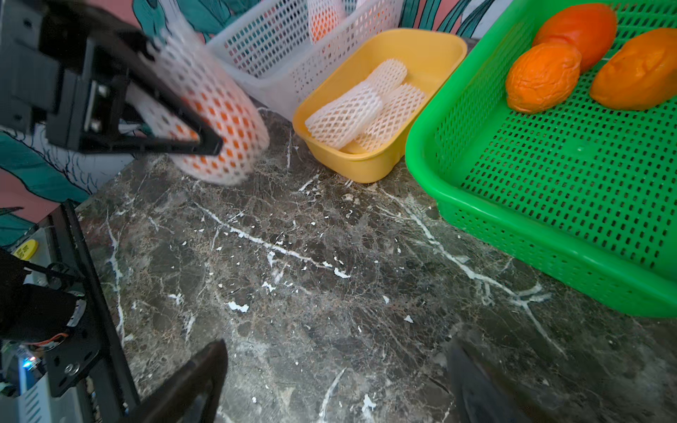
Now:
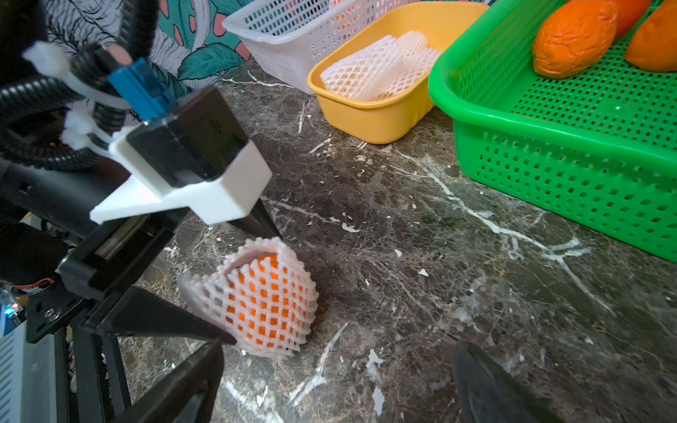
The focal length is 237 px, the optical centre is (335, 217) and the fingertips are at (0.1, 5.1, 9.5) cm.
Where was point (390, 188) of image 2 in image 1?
[377, 230]
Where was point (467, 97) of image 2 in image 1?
[444, 150]
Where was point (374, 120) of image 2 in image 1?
[359, 167]
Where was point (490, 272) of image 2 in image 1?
[466, 318]
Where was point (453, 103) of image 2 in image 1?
[428, 182]
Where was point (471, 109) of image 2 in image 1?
[442, 192]
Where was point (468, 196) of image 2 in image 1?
[447, 240]
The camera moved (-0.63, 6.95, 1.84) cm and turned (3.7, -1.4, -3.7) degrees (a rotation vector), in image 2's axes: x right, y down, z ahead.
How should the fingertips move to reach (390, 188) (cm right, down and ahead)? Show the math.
In image 1: (377, 230)
Lens distortion: small
Without the rotation = (377, 230) rotated by (-3.7, 1.4, 3.7) degrees = (382, 248)
Disparity in y = 248 − 188 = 60 px
Pixels from centre = 248 − 217 = 31 px
Depth = (focal length × move down − pixels from centre × move ahead) ÷ disparity = (237 × 6.95 − 31 × 1.84) ÷ 60 = (1647.15 − 57.04) ÷ 60 = 1590.11 ÷ 60 = 26.5 cm
Right of the camera ≈ 6.2 cm
Down from the camera ≈ -3.1 cm
Offset = (right, down, depth) − fingertips = (6.2, -3.1, 26.5) − (0.1, 5.1, 9.5) = (6.1, -8.2, 17.0) cm
Would closing now pinch that exact spot? no
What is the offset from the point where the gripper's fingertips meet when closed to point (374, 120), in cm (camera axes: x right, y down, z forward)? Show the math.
In image 1: (359, 167)
Lens distortion: small
Without the rotation = (359, 167) rotated by (-3.7, 1.4, 3.7) degrees = (367, 184)
Disparity in y = 184 − 120 = 64 px
Pixels from centre = 184 − 217 = -33 px
Depth = (focal length × move down − pixels from centre × move ahead) ÷ disparity = (237 × 6.95 − (-33) × 1.84) ÷ 64 = (1647.15 − (-60.72)) ÷ 64 = 1707.87 ÷ 64 = 26.7 cm
Right of the camera ≈ 4.5 cm
Down from the camera ≈ -10.2 cm
Offset = (right, down, depth) − fingertips = (4.5, -10.2, 26.7) − (0.1, 5.1, 9.5) = (4.4, -15.3, 17.2) cm
Would closing now pinch that exact spot? no
